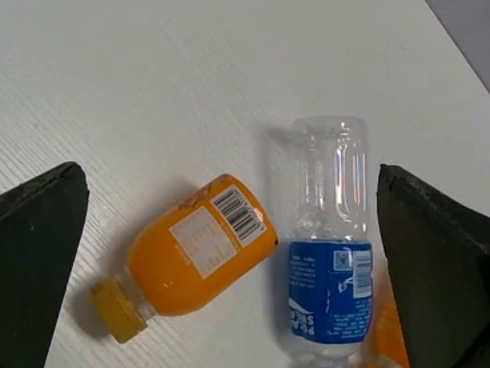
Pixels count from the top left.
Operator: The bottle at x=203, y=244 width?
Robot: roughly 59 millimeters
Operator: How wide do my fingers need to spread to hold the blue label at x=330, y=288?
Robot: roughly 60 millimeters
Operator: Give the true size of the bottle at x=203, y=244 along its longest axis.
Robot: roughly 117 millimeters
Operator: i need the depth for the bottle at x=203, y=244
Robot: roughly 319 millimeters
